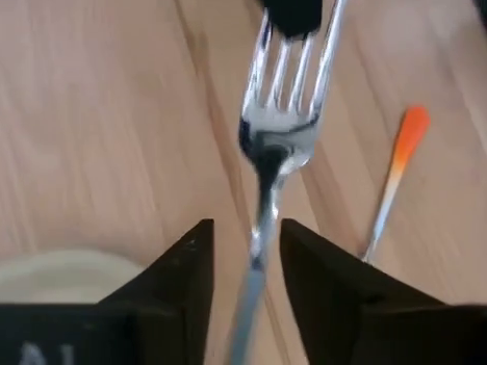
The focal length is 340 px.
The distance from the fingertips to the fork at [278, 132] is 4 centimeters.
